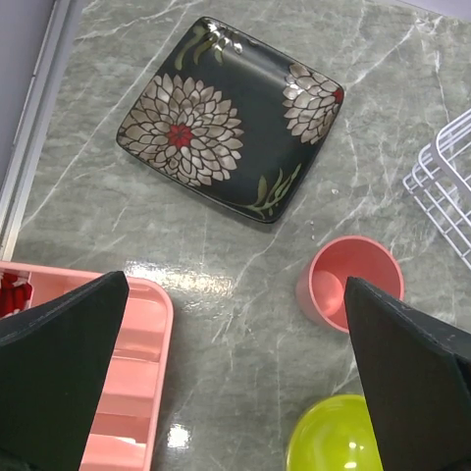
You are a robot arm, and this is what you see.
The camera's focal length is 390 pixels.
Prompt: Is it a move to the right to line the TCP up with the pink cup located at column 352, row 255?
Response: Yes

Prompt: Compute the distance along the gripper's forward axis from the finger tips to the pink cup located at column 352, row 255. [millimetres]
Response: About 130 mm

